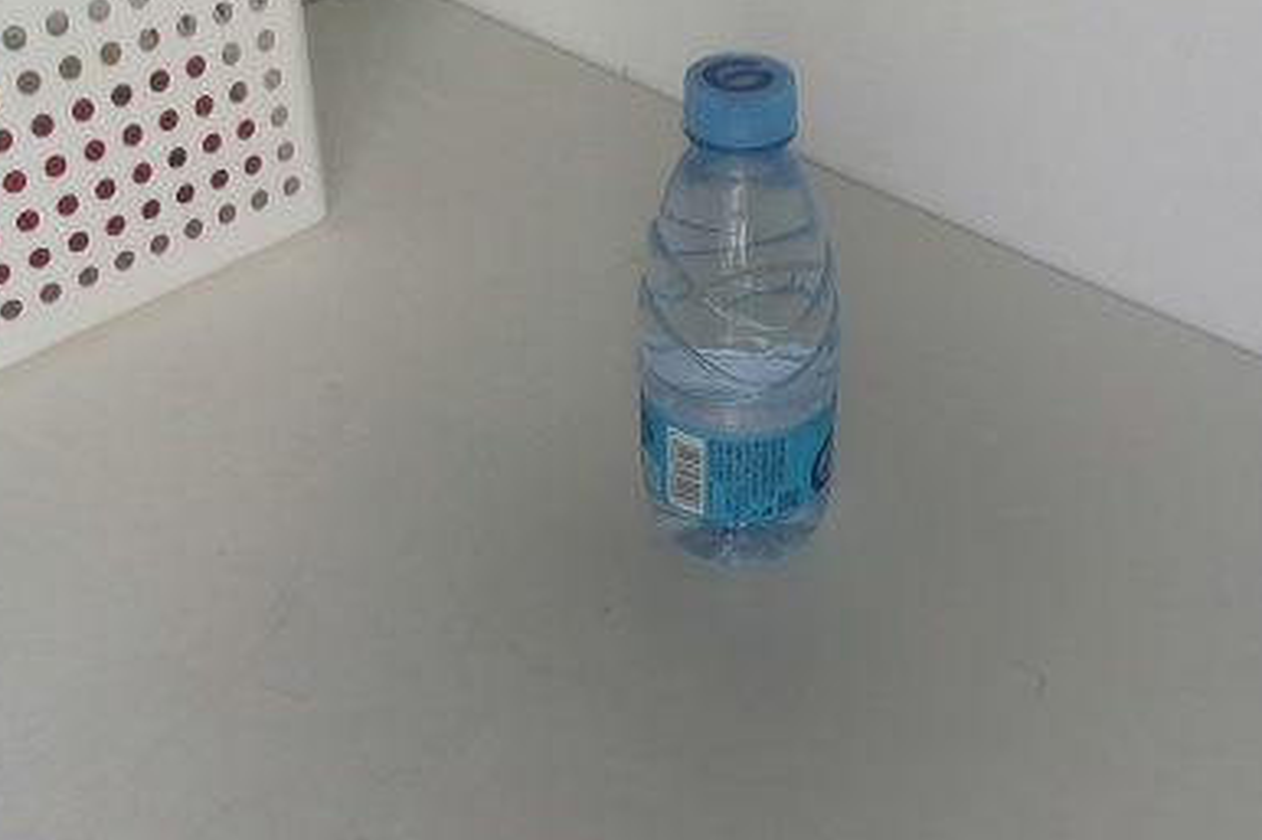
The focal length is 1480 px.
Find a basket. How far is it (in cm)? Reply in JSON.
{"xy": [27, 142], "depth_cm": 52.6}
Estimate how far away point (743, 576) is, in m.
0.518
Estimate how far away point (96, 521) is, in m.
0.522
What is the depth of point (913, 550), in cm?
53.1
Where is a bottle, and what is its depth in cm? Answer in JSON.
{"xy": [740, 295], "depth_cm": 44.9}
